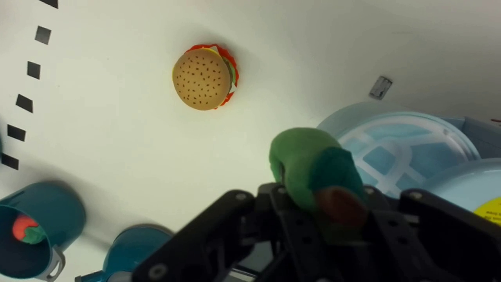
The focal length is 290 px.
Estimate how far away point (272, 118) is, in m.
0.378
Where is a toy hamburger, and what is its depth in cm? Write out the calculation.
Pixel: (204, 71)
Edge pixels: (185, 52), (226, 102)
Size in pixels = √((226 − 185)² + (102 − 52)²) = 65 px
Real size ≈ 7.0 cm
Distance from the camera = focal length × real size ÷ size in pixels = 290 × 7.0 ÷ 65 = 31.2 cm
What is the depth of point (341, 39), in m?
0.344
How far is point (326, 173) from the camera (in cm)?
12.9
